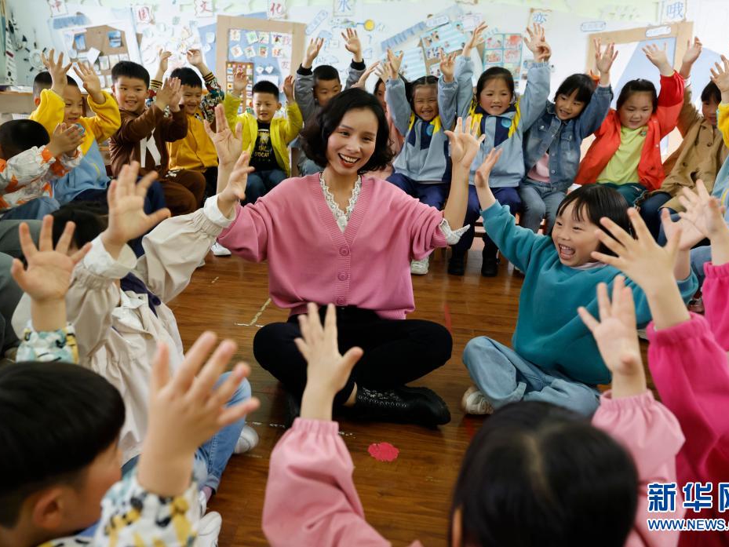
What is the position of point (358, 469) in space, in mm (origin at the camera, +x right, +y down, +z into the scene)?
(-17, 519, 1511)

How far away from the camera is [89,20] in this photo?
4.72 metres

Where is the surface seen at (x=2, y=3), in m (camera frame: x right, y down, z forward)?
(-2.92, -2.18, 4.64)

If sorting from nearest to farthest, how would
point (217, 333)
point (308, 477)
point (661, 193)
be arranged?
point (308, 477)
point (217, 333)
point (661, 193)

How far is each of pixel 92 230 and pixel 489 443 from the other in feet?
3.12

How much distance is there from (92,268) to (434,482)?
972 millimetres

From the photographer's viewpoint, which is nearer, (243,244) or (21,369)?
(21,369)

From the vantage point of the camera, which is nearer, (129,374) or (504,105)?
(129,374)

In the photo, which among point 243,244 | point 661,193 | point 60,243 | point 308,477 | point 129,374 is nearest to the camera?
point 308,477

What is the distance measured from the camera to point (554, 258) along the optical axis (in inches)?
67.7

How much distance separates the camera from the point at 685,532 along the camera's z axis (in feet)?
3.45

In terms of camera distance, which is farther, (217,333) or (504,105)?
(504,105)

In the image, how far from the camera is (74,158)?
8.57ft

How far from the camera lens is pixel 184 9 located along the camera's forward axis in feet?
15.1

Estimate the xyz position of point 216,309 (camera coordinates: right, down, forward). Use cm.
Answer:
(-67, 16, 259)

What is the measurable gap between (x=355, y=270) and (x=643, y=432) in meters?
1.14

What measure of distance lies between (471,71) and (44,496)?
126 inches

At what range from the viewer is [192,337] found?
229 centimetres

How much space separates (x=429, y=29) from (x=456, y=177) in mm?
3097

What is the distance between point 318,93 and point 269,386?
2422 millimetres

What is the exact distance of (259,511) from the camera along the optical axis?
4.38ft

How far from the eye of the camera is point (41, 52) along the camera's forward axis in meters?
4.78

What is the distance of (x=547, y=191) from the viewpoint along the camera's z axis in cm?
351
